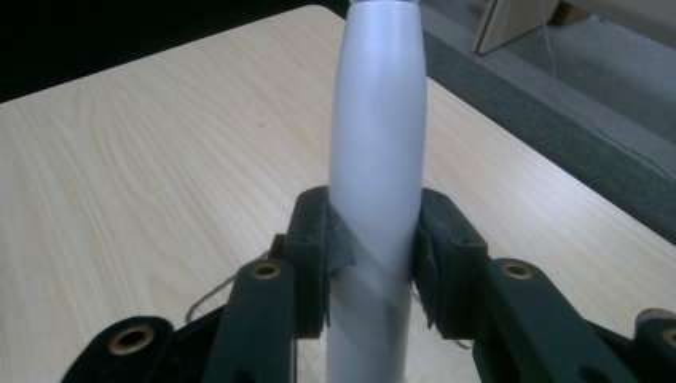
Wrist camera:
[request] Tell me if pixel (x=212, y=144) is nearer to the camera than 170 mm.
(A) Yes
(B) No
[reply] (B)
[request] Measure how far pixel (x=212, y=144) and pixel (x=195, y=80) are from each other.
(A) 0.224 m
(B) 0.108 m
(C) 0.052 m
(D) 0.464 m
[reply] (B)
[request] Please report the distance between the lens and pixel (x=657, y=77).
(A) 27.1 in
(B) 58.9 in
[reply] (B)
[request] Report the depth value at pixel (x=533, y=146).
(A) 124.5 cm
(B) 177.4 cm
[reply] (A)
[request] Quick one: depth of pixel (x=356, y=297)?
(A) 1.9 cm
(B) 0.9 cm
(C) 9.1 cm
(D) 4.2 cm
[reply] (C)
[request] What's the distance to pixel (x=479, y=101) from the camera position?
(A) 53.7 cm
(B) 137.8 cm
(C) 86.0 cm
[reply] (B)
